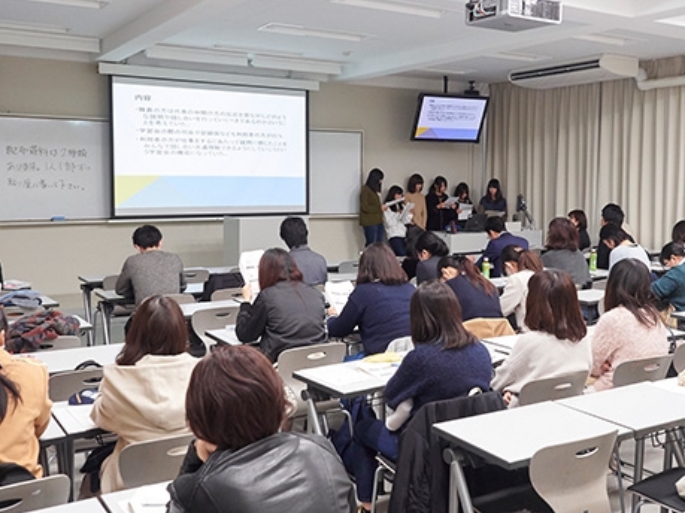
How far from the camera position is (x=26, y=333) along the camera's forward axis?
436 cm

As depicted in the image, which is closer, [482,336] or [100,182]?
[482,336]

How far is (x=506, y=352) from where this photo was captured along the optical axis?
3994 millimetres

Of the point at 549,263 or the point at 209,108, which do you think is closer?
the point at 549,263

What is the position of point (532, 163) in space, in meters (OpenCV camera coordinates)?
(2.64, -1.30, 10.88)

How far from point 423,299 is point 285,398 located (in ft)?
3.87

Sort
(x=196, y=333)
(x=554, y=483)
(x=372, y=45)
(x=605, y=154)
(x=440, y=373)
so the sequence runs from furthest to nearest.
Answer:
(x=605, y=154) → (x=372, y=45) → (x=196, y=333) → (x=440, y=373) → (x=554, y=483)

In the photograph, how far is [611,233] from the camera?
6715 millimetres

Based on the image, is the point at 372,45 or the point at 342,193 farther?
the point at 342,193

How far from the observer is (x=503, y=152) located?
37.1 feet

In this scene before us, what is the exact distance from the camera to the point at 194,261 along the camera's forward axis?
31.0 ft

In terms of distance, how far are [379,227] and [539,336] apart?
709 cm

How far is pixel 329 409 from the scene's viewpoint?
3.83 m

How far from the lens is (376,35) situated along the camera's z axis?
25.1ft

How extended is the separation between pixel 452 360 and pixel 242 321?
1.70m

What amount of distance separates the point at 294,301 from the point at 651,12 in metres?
3.93

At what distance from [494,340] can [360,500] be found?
4.27 feet

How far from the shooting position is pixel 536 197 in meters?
10.8

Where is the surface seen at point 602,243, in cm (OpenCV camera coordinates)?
(254, -12, 767)

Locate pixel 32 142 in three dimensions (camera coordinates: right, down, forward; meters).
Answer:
(-3.29, -1.21, 8.24)

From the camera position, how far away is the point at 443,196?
10.9m

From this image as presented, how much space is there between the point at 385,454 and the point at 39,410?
134cm

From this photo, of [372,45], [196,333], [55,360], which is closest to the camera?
[55,360]
